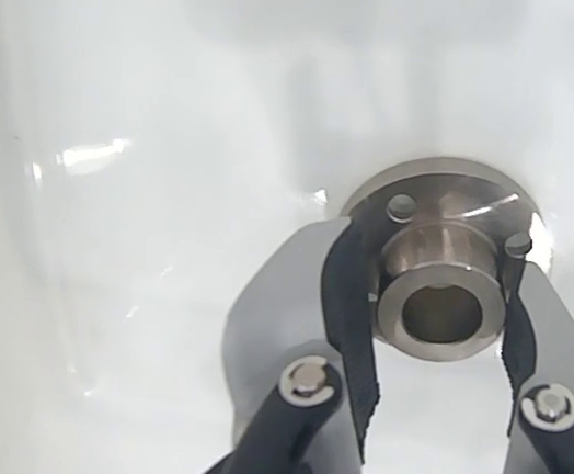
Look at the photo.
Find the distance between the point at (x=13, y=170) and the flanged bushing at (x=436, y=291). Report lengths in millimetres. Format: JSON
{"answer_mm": 106}
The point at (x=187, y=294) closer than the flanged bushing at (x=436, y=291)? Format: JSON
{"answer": false}
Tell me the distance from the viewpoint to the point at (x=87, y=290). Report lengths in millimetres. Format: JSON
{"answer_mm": 162}
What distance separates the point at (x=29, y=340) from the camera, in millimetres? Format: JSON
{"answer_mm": 178}
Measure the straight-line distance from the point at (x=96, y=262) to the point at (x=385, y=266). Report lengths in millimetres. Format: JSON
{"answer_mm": 80}
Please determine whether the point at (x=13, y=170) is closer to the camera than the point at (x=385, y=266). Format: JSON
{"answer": false}
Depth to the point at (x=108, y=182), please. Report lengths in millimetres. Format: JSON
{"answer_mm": 141}
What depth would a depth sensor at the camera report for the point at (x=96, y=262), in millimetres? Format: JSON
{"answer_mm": 156}
